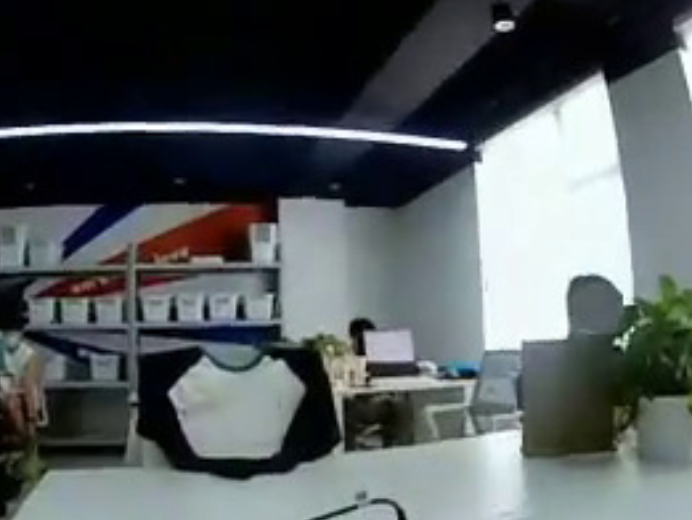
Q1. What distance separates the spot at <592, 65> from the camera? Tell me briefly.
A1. The z-distance from the camera to the spot at <592, 65> is 3257 millimetres.

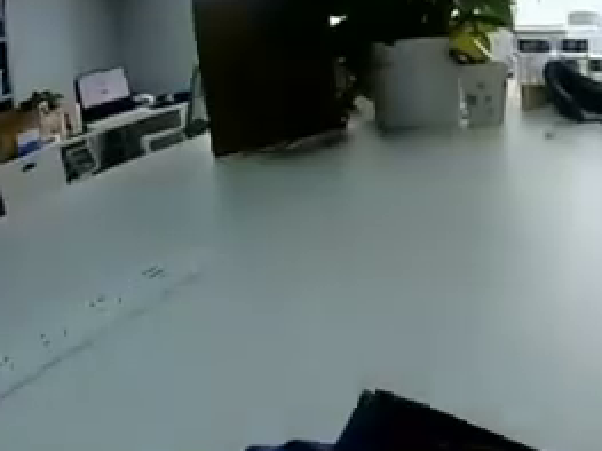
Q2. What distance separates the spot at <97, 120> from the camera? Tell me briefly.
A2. The z-distance from the camera to the spot at <97, 120> is 2795 millimetres.

